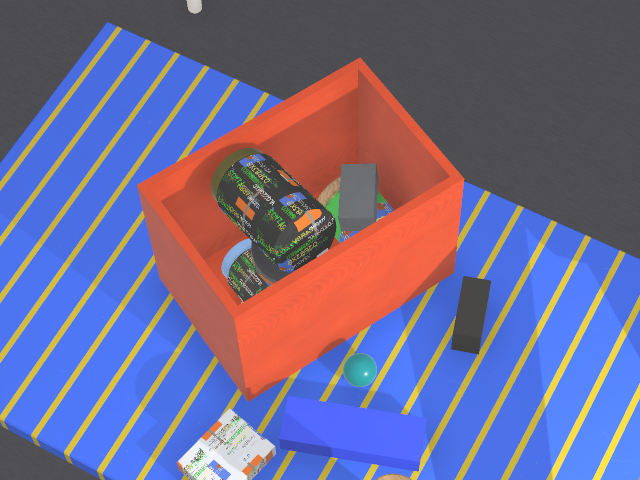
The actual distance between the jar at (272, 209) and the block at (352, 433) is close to 0.28 meters.
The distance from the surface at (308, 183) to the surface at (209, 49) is 1.13 meters.
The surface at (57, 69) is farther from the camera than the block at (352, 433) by 1.21 meters.
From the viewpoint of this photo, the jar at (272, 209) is 1.67 meters away.
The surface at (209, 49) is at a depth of 2.99 meters.
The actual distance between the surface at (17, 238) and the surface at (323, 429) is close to 0.47 meters.
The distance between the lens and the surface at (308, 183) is 1.92 meters.
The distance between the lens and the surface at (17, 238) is 1.93 meters.
